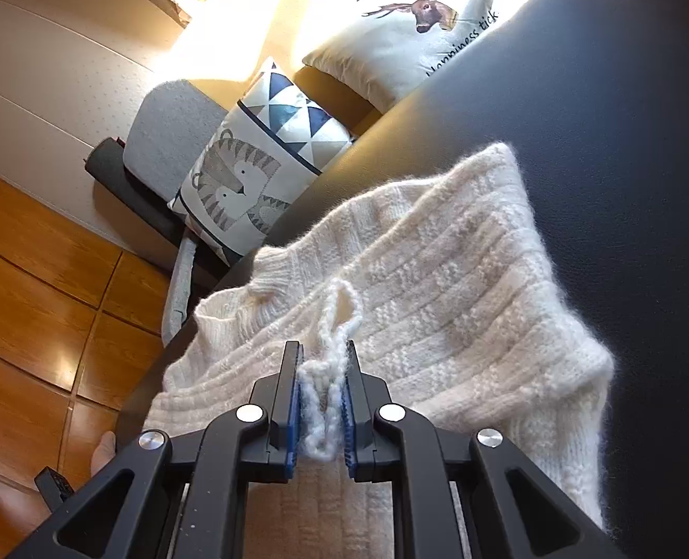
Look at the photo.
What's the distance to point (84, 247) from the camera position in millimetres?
1073
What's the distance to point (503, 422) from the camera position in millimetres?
101
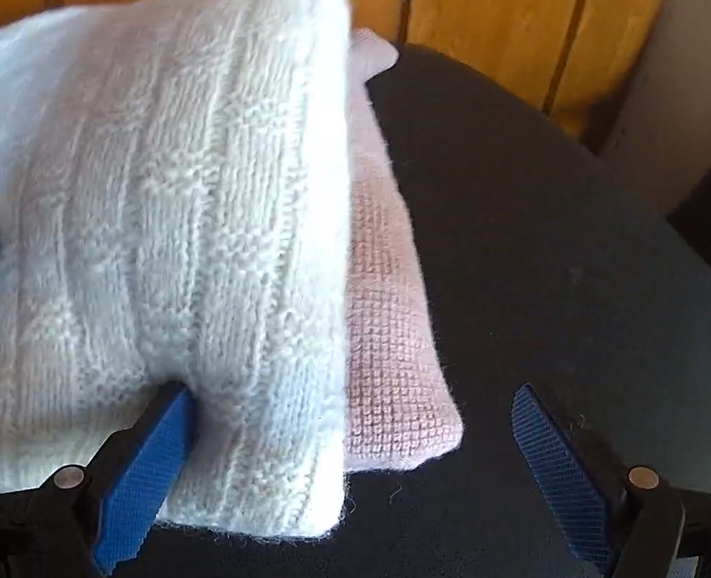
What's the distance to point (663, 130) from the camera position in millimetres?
786
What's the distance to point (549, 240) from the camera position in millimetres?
207
